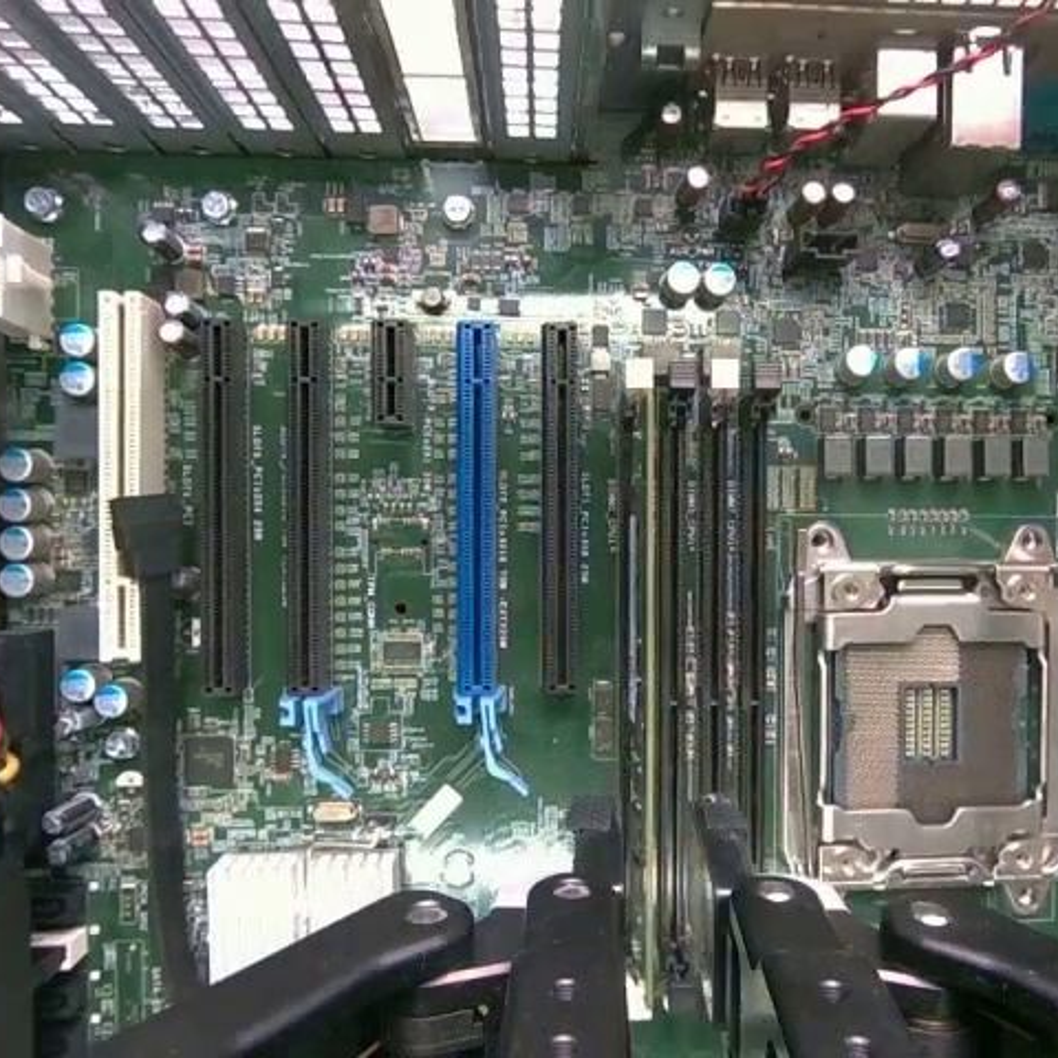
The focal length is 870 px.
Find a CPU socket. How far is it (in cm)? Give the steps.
Position in the image: (926, 682)
Opposite edges: (927, 563), (927, 884)
Size in pixels = 884 - 563 = 321 px
Physical size: about 8.2 cm
Depth = focal length * physical size / size in pixels = 870 * 8.2 / 321 = 22.2 cm
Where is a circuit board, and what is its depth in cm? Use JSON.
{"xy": [338, 247], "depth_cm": 21.4}
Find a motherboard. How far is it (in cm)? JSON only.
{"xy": [585, 486], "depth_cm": 21.8}
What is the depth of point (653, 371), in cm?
21.6
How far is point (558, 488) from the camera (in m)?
0.215
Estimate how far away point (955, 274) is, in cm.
22.5
